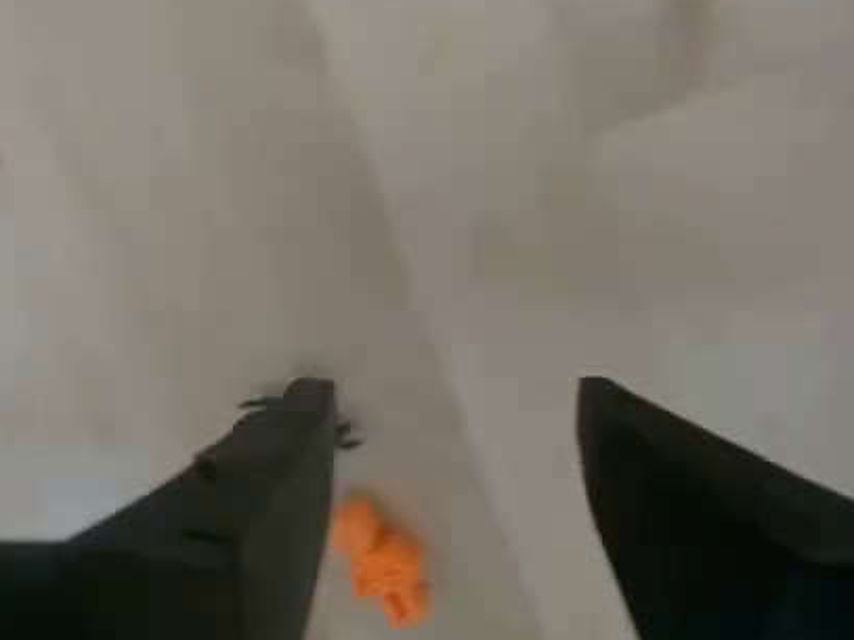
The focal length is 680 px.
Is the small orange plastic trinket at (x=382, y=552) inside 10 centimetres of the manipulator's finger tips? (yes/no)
yes
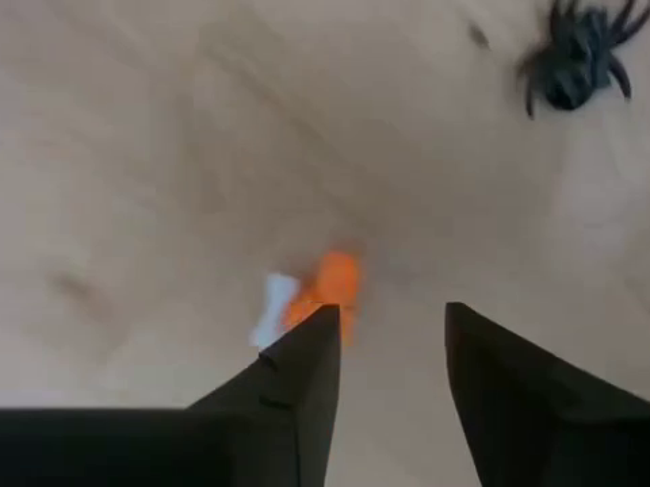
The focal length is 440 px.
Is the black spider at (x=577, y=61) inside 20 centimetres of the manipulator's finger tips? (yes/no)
yes
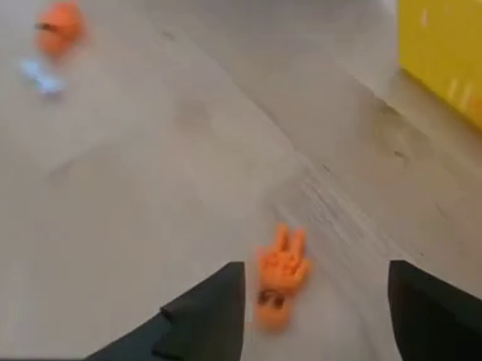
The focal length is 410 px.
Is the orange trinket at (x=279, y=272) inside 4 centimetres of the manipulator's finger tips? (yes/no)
yes
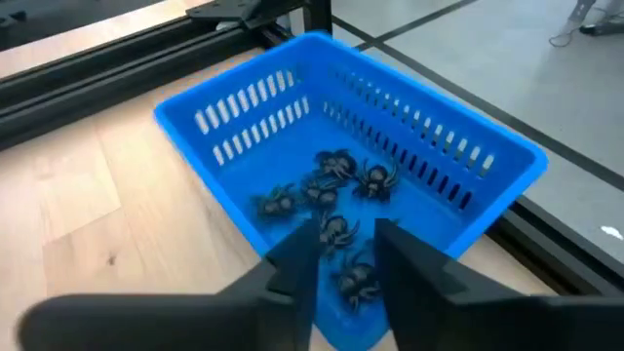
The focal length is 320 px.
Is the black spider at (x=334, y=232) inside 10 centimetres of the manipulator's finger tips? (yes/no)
yes
